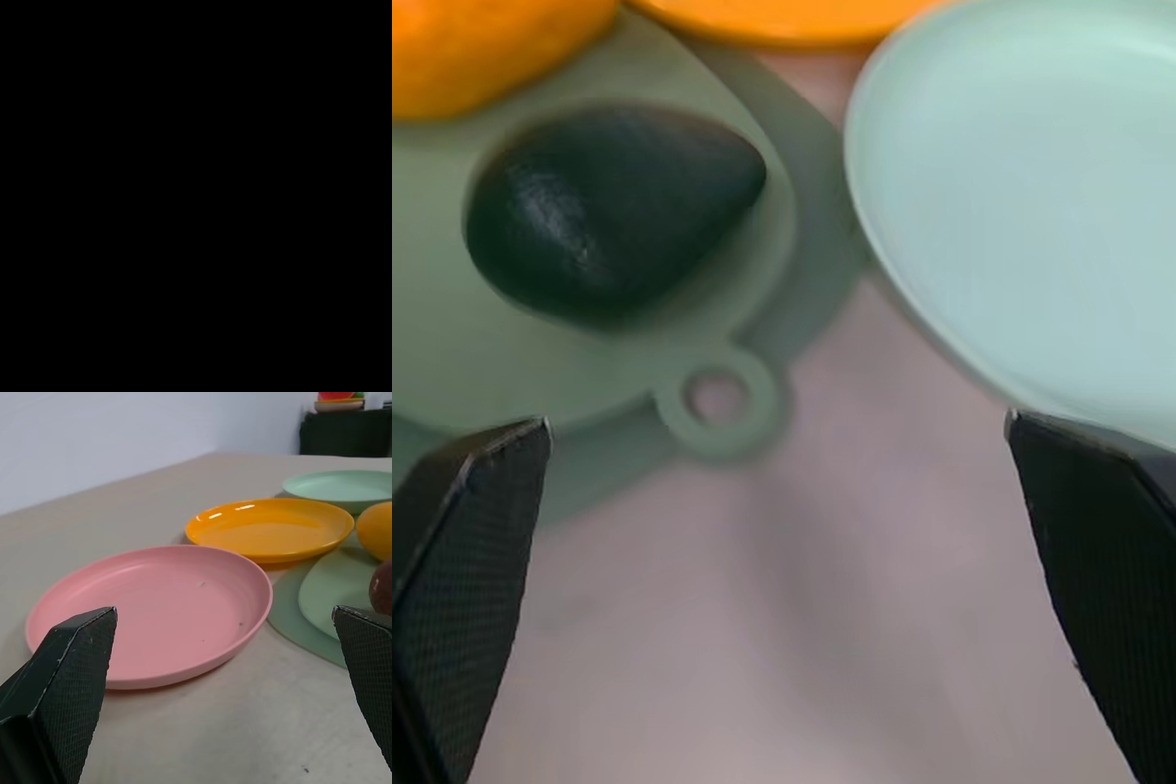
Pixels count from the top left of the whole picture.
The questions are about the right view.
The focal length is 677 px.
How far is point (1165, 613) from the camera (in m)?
0.066
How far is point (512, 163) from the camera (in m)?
0.169
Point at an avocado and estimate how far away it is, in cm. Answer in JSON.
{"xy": [606, 209], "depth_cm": 16.9}
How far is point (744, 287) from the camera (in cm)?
21.2
